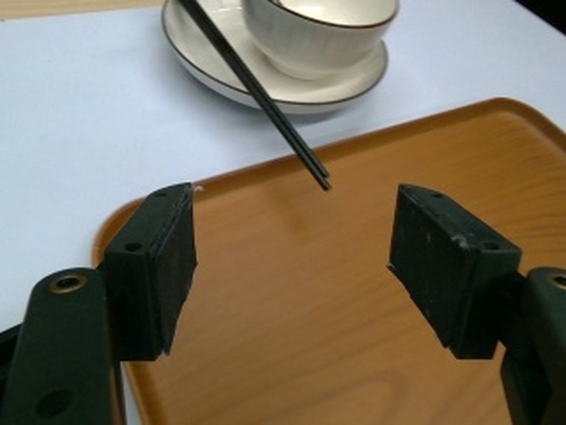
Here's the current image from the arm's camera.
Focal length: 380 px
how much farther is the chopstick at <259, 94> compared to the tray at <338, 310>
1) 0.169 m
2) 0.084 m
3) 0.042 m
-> 3
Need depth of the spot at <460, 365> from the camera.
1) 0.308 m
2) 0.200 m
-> 2
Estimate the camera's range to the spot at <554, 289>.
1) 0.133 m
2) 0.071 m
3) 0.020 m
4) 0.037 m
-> 2
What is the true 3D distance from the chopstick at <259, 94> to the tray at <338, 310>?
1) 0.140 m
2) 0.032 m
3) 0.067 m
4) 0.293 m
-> 1
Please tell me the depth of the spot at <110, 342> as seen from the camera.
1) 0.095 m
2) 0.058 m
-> 2
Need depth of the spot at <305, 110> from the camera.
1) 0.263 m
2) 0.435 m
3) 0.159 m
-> 1
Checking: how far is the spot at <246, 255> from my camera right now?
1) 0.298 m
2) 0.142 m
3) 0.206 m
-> 3
